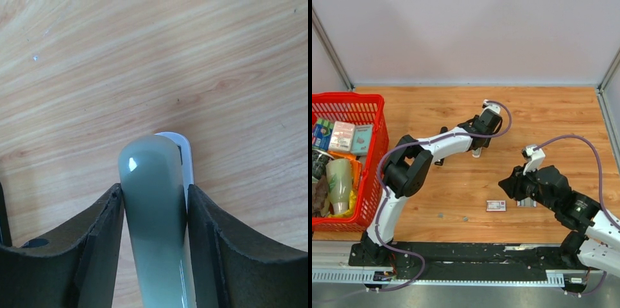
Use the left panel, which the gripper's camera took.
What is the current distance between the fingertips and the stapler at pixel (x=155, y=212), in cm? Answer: Around 2.3 cm
